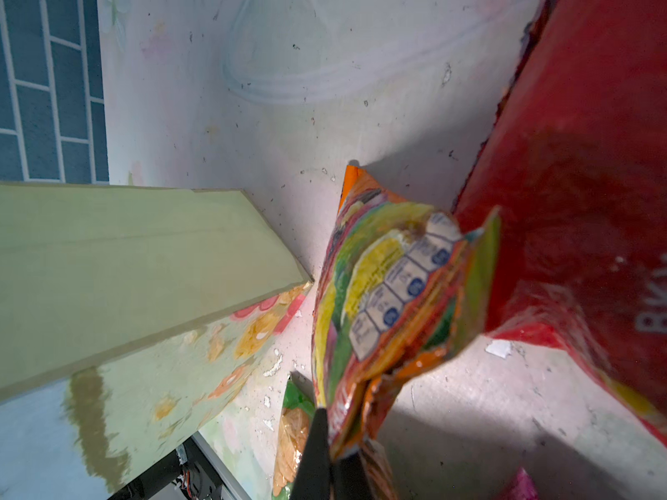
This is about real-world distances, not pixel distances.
**How far is the spot at <80, 111> to the spot at <186, 113>?**
Around 29.9 cm.

**Depth to the spot at <249, 444>, please.**
Its depth is about 30.5 cm.

**please estimate depth for the spot at <266, 143>**
Close to 23.4 cm.

